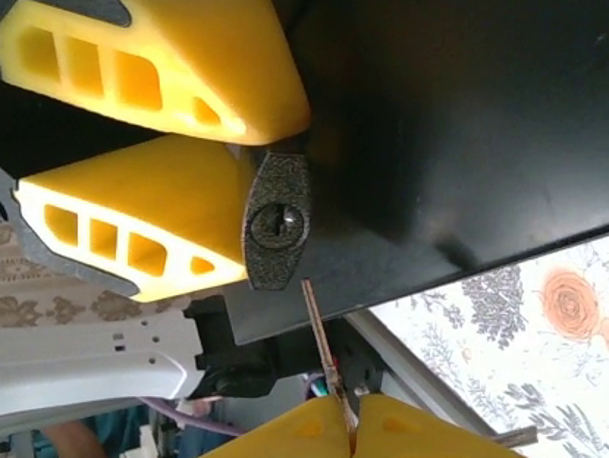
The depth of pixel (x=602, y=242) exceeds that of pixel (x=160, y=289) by 5.9 in.
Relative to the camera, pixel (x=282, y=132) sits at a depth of 4.3 in.
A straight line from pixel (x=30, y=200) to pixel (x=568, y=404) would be 11.9 in long.
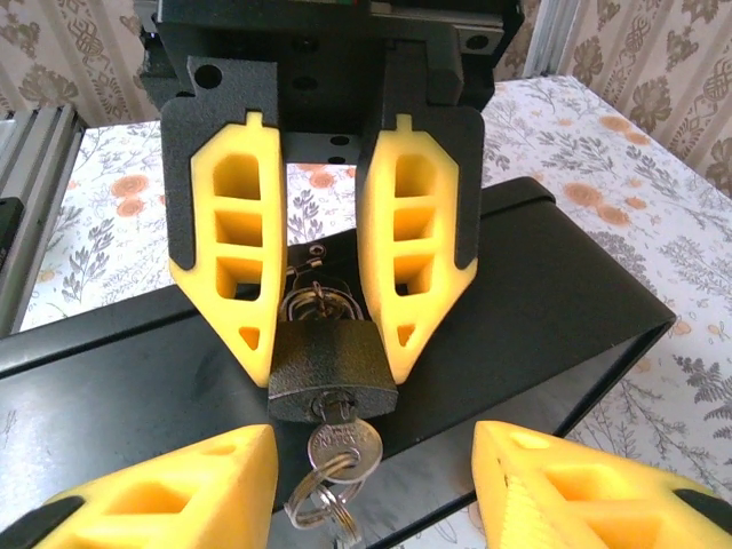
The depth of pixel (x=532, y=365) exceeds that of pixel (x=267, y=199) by 1.5 in.
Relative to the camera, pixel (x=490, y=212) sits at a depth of 7.5 in.
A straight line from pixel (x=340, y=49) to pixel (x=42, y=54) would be 25.7 in long.
